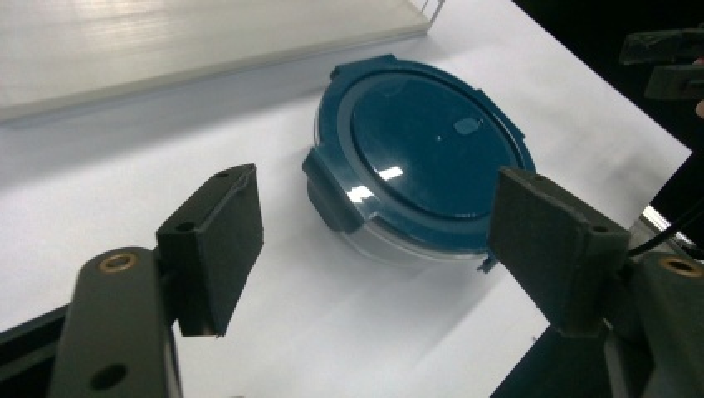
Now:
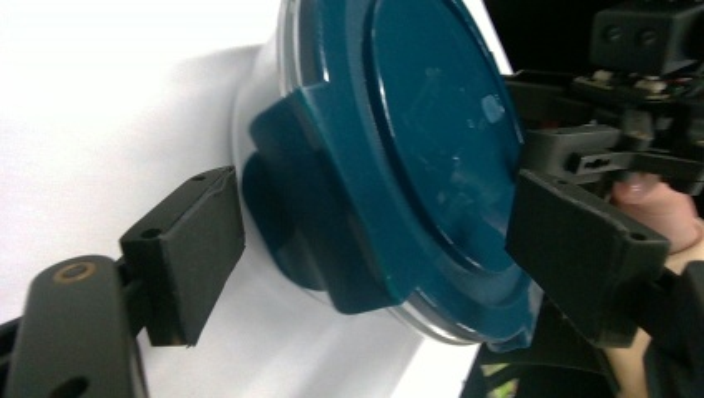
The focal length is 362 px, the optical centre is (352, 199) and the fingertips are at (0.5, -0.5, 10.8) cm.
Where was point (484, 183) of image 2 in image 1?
[448, 171]
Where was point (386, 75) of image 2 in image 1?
[364, 132]
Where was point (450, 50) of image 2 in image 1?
[423, 106]
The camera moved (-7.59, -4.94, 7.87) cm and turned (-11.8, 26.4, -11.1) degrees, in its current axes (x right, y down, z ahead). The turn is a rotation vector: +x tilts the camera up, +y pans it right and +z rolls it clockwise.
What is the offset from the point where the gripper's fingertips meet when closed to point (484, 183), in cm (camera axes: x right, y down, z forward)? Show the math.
In image 1: (448, 171)
Lens distortion: small
With the camera's turn undone = (448, 171) rotated by (11.8, -26.4, 11.1) degrees = (290, 97)
Parallax in x = 290 − 484 = -194 px
Pixels from centre = 290 − 352 = -62 px
Depth = (focal length × move right − pixels from centre × move ahead) ÷ parallax = (362 × (-7.59) − (-62) × 7.87) ÷ (-194) = (-2747.58 − (-487.94)) ÷ (-194) = -2259.64 ÷ (-194) = 11.6 cm
Right of the camera = (x − centre x) × depth ÷ focal length = (484 − 352) × 11.6 ÷ 362 = 4.2 cm
Down from the camera = (y − centre y) × depth ÷ focal length = (183 − 199) × 11.6 ÷ 362 = -0.5 cm
From the fingertips = (right, down, depth) − fingertips = (4.2, -0.5, 11.6) − (0.5, -0.5, 10.8) = (3.7, 0.0, 0.8) cm
Would the fingertips close on that exact spot? maybe
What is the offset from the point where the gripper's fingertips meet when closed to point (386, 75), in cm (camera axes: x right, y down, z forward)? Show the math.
In image 1: (364, 132)
Lens distortion: small
With the camera's turn undone = (364, 132) rotated by (11.8, -26.4, 11.1) degrees = (206, 26)
Parallax in x = 206 − 386 = -180 px
Pixels from centre = 206 − 352 = -146 px
Depth = (focal length × move right − pixels from centre × move ahead) ÷ parallax = (362 × (-7.59) − (-146) × 7.87) ÷ (-180) = (-2747.58 − (-1149.02)) ÷ (-180) = -1598.56 ÷ (-180) = 8.9 cm
Right of the camera = (x − centre x) × depth ÷ focal length = (386 − 352) × 8.9 ÷ 362 = 0.8 cm
Down from the camera = (y − centre y) × depth ÷ focal length = (75 − 199) × 8.9 ÷ 362 = -3.0 cm
From the fingertips = (right, down, depth) − fingertips = (0.8, -3.0, 8.9) − (0.5, -0.5, 10.8) = (0.3, -2.5, -1.9) cm
Would the fingertips close on that exact spot? no
